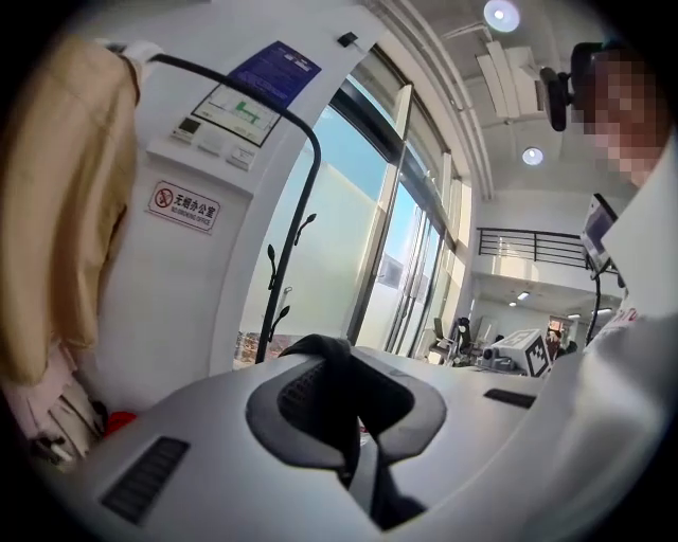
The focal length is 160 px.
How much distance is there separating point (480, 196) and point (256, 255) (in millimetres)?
5815

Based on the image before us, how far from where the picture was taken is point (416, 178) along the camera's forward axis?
166.5 cm

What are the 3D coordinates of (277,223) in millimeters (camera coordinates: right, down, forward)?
(-374, -291, 930)

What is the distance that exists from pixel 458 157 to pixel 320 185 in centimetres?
380.8

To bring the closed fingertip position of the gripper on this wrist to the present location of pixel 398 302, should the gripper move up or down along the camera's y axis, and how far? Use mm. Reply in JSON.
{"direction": "down", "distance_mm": 329}

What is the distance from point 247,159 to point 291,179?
516 millimetres

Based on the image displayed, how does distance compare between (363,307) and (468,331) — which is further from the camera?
(468,331)

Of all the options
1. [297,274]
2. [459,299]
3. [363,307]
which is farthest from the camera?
[459,299]

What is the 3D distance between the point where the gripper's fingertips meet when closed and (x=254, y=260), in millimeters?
551

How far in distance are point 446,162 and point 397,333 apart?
3537mm

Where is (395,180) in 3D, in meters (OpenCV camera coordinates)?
(0.573, -0.900, 1.414)

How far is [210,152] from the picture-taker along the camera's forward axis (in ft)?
1.245

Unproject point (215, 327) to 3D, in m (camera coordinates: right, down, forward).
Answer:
(-0.454, 0.211, 0.493)

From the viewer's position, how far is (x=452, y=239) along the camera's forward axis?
110.08 inches

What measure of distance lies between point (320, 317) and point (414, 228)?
5.297 feet

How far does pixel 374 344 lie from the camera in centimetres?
172.2

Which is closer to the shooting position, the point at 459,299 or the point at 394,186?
the point at 394,186

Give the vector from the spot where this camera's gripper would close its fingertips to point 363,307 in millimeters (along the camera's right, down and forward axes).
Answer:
(226, 276, 1300)

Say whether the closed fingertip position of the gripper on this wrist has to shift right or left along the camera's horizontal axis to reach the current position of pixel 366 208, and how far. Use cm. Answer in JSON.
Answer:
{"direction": "right", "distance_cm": 24.8}

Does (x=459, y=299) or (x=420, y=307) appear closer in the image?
(x=420, y=307)

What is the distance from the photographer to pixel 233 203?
19.67 inches

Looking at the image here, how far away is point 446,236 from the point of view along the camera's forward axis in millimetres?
2579

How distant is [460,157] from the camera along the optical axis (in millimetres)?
2627

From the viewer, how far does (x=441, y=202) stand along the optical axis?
2.142 m

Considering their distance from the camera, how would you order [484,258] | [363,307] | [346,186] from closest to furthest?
[346,186] < [363,307] < [484,258]

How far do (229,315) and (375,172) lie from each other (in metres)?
1.642

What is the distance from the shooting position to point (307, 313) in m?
1.166
